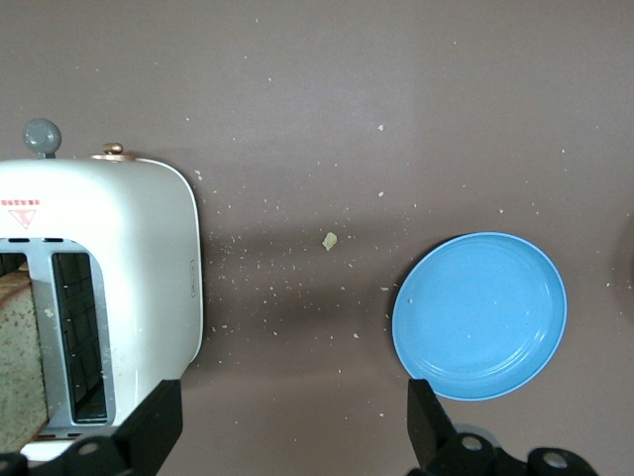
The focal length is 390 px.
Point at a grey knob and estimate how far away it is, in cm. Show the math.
Location: (43, 136)
Opposite edges: (30, 149), (55, 125)
Size in the image = √((55 − 30)² + (149 − 125)²) = 35 px
True size ≈ 2.3 cm
Distance from the camera = focal length × true size ÷ size in the image = 390 × 2.3 ÷ 35 = 25.6 cm
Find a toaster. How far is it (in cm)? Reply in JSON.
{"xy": [102, 225], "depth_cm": 25.0}
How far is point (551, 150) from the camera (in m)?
0.415
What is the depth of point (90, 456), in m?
0.100
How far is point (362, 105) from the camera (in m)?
0.398
